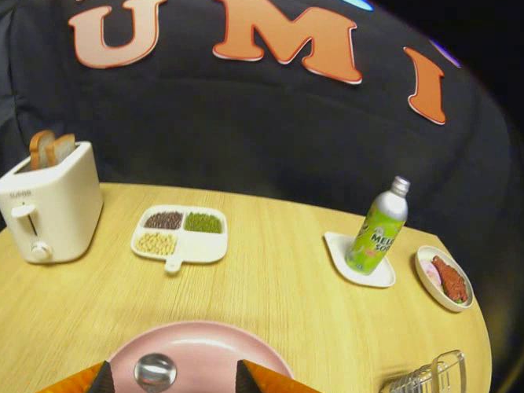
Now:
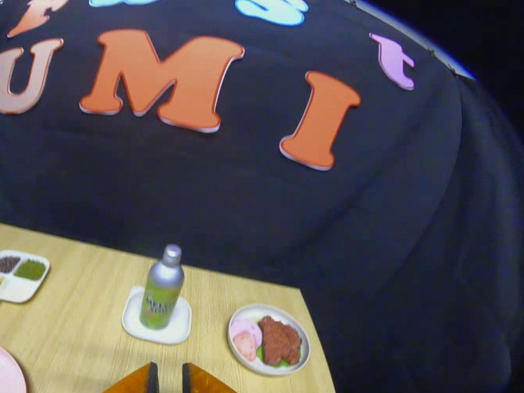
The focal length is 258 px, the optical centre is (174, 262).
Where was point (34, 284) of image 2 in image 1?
[221, 237]
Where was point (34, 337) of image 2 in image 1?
[252, 302]
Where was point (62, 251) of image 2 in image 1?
[222, 203]
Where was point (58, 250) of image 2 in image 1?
[217, 202]
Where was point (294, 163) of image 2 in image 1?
[421, 117]
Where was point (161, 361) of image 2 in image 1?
[387, 307]
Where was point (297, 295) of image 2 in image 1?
[437, 241]
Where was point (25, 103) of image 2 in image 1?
[135, 53]
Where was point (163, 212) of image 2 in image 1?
[318, 161]
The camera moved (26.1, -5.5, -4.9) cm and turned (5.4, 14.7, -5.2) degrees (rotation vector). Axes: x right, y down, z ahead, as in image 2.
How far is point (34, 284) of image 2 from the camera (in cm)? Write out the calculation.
Same point in image 1: (221, 237)
Lens distortion: too large to triangulate
Estimated depth ~ 48.0 cm
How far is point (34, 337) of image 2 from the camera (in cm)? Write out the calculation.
Same point in image 1: (252, 302)
Lens distortion: too large to triangulate
Estimated depth ~ 39.2 cm
